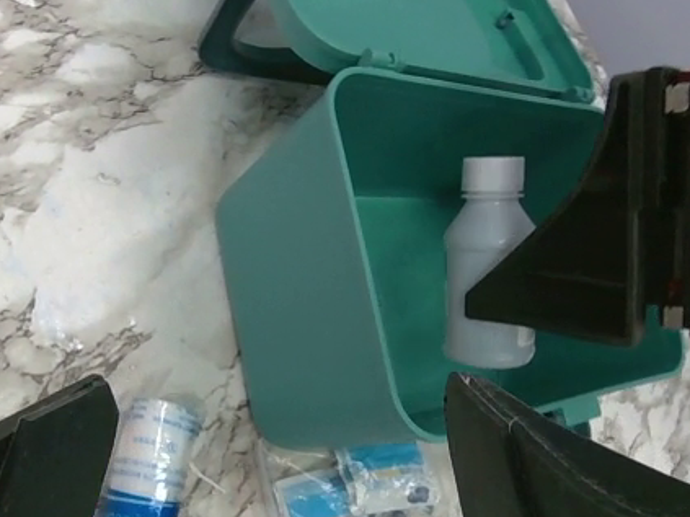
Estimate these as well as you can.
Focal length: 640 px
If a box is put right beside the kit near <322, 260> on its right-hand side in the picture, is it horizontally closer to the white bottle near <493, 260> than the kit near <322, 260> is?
yes
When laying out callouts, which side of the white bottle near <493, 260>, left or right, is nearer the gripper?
left
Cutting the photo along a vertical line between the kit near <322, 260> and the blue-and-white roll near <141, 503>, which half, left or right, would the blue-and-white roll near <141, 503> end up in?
left
